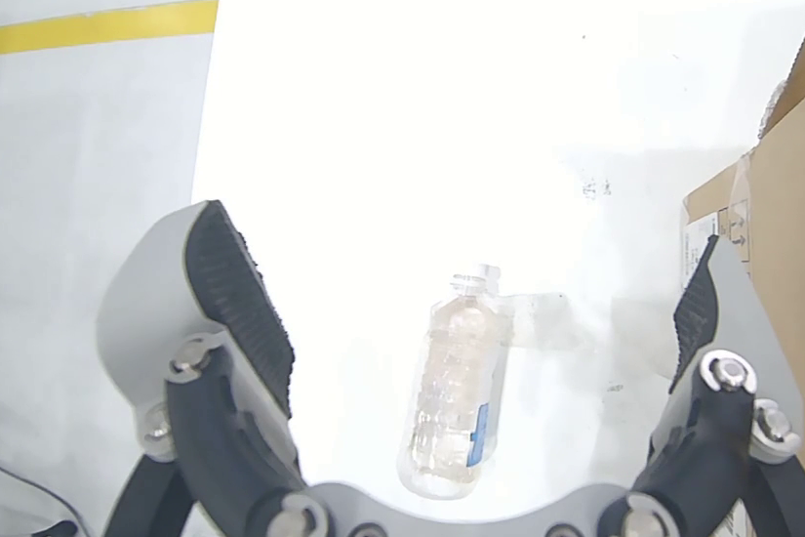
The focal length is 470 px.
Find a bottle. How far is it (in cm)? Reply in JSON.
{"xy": [451, 412], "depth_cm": 40.5}
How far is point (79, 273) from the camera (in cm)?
122.4
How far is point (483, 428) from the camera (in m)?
0.391
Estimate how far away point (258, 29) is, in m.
0.485
